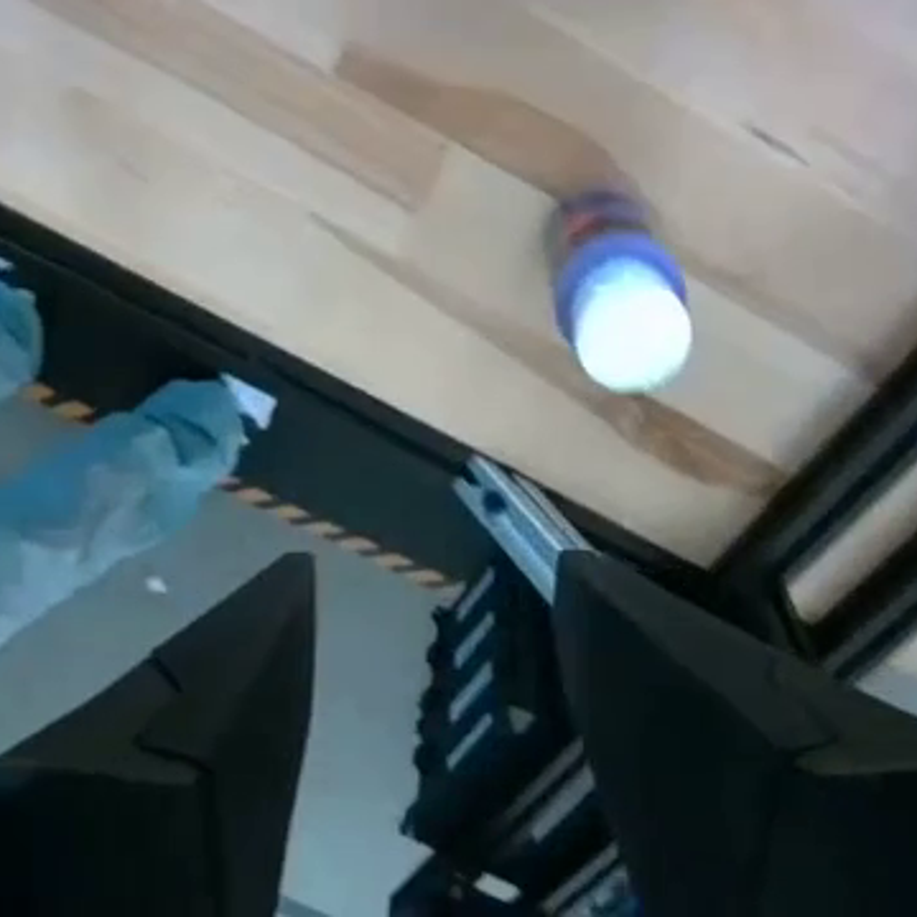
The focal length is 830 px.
Side to side, the width of the white cap at <630, 327> is about 3 cm.
The white cap at <630, 327> appears at a camera distance of 19 cm.
